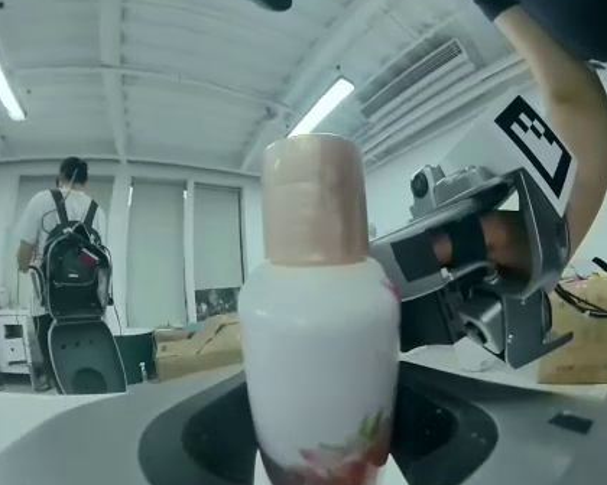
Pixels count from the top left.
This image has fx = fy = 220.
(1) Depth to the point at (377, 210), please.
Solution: Estimated at 128.7 in.
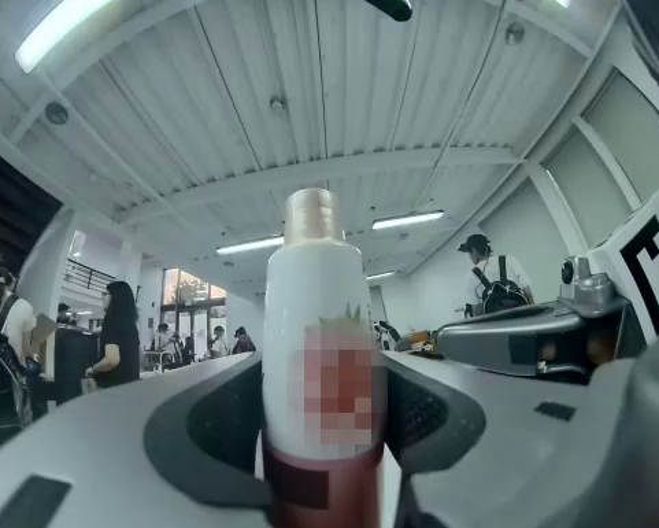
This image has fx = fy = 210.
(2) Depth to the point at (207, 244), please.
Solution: Estimated at 133.6 in.
